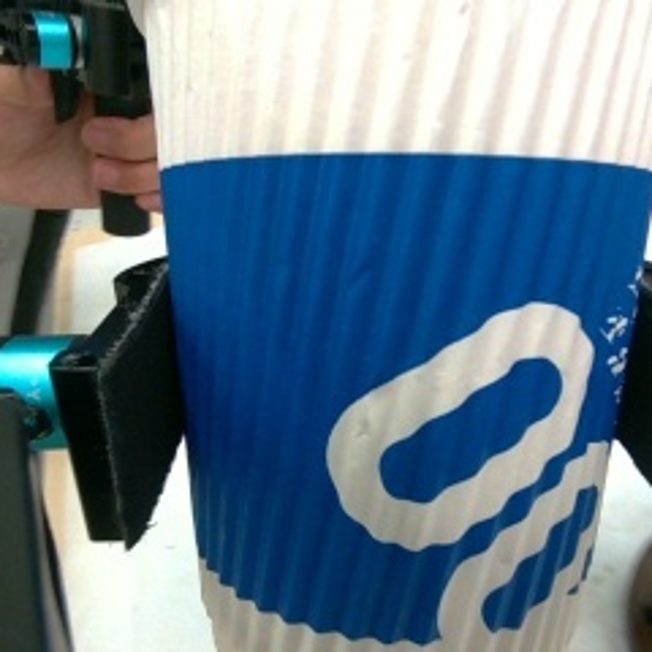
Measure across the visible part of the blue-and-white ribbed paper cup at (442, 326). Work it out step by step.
Real size: about 6.2 cm
Opposite edges: (175, 326), (634, 326)
Size in the image = 634 - 175 = 459 px
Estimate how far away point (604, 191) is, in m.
0.067
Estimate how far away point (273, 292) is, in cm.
6.8
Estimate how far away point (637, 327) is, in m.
0.093
